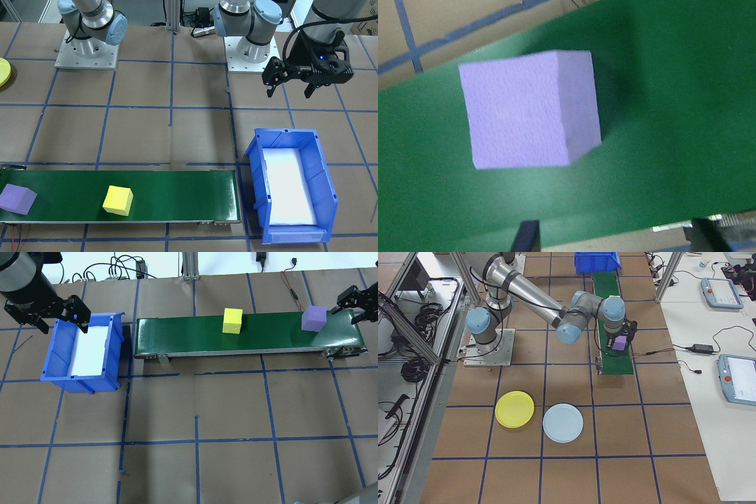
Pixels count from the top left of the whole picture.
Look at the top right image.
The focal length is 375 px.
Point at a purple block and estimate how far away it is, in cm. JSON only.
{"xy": [529, 119], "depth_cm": 21.2}
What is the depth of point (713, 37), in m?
0.223
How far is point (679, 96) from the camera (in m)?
0.232
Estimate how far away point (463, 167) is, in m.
0.285
